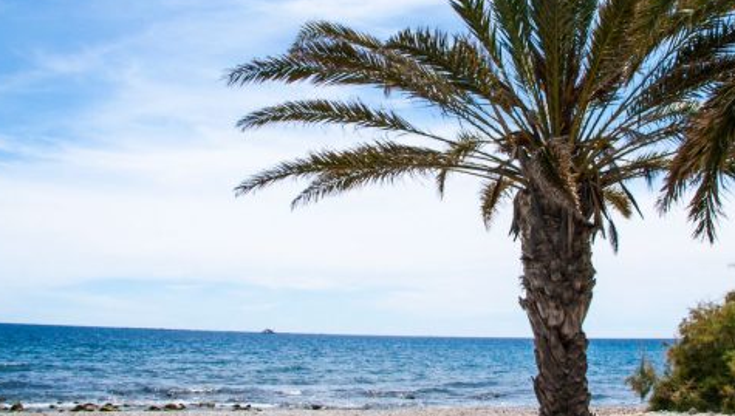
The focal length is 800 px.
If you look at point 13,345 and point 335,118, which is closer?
point 335,118

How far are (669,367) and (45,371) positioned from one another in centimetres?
3228

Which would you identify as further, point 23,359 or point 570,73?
point 23,359

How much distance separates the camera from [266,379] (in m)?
39.9

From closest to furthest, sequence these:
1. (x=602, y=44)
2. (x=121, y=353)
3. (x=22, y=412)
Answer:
(x=602, y=44)
(x=22, y=412)
(x=121, y=353)

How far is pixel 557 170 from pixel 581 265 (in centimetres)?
160

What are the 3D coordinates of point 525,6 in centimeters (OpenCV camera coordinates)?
(186, -237, 926)

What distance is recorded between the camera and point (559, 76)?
9210 mm

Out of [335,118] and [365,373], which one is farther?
[365,373]

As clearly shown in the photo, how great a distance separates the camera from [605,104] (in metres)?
9.72

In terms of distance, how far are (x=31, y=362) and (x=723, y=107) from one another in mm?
47488

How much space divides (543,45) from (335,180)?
3.90 m

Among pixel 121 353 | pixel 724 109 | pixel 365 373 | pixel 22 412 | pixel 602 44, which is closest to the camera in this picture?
pixel 724 109

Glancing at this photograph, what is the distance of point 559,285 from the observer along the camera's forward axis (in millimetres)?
9587

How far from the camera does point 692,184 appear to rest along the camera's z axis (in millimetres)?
9686

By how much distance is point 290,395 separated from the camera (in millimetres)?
32393

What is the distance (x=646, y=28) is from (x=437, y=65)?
2.58 meters

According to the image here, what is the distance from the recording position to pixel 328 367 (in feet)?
167

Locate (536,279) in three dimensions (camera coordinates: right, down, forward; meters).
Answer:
(2.07, 0.87, 9.73)

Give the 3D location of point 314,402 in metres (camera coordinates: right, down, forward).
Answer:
(-1.80, 6.85, 28.91)

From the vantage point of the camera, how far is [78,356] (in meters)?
55.4

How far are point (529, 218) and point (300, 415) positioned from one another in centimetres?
1374

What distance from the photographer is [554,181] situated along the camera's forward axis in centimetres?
875
